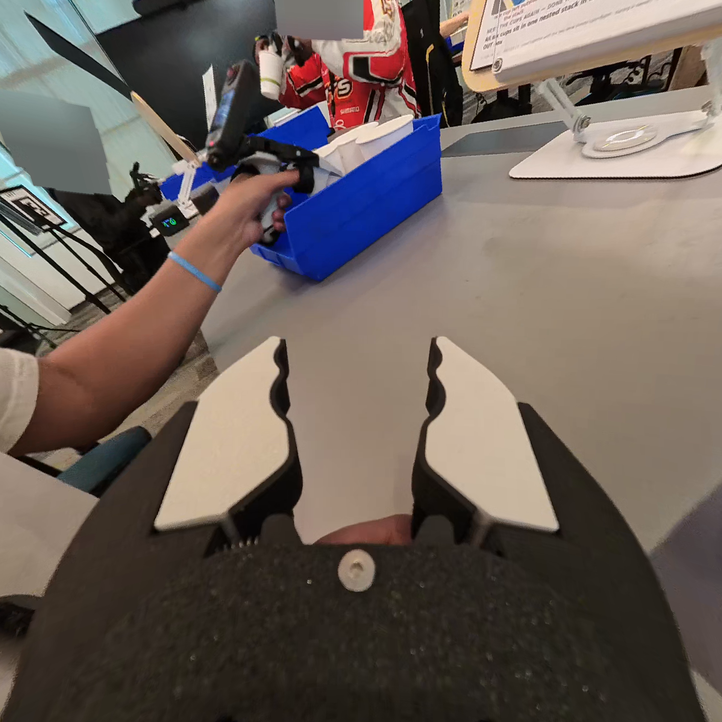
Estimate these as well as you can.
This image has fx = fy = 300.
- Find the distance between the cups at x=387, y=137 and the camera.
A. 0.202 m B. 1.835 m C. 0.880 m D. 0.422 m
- D
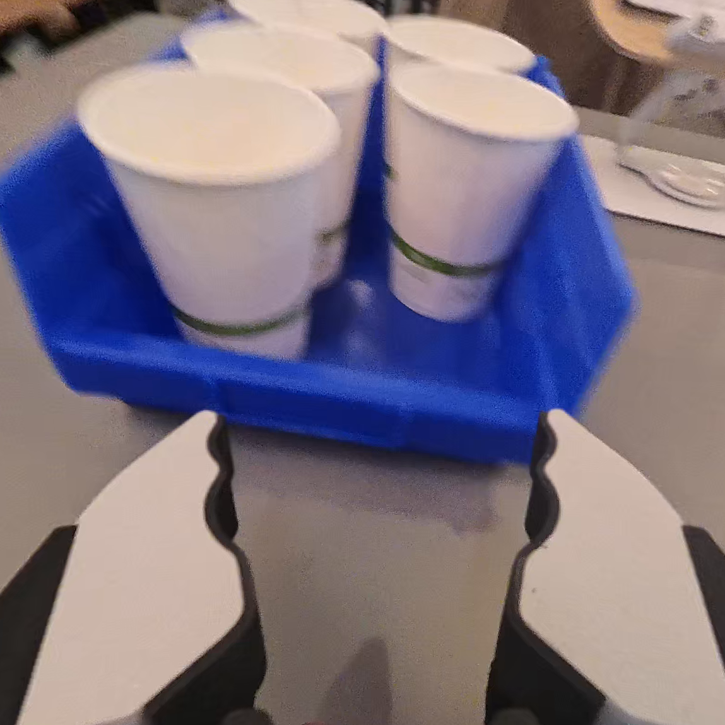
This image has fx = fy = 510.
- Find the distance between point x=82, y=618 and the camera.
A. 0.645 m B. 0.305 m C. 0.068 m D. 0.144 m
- C
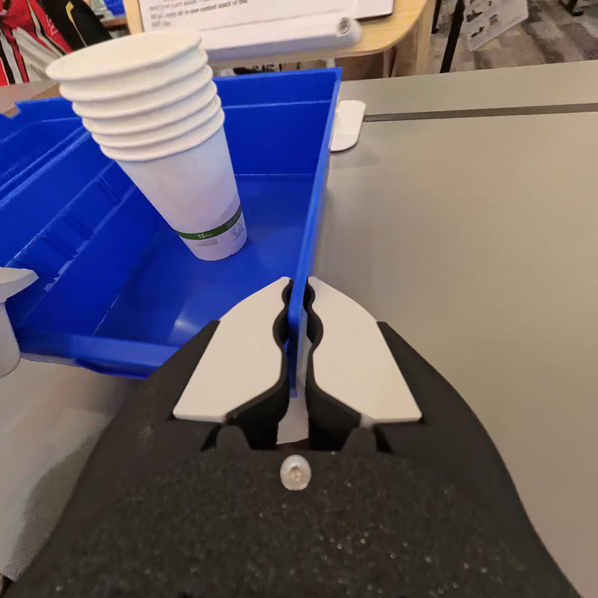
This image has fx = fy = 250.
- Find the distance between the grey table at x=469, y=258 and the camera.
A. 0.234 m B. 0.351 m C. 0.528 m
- A
